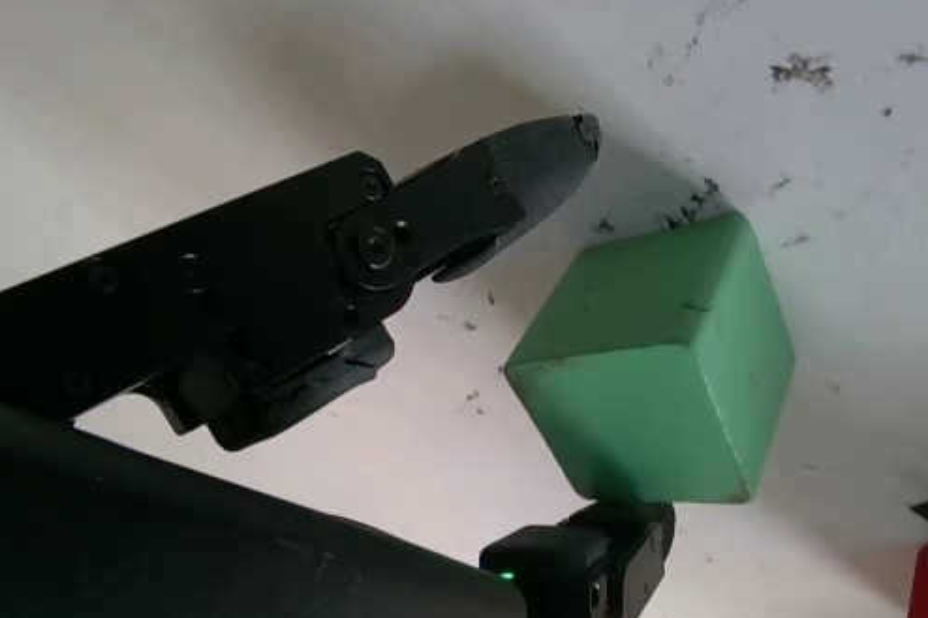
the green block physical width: 6.9 cm
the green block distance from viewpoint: 15.3 cm
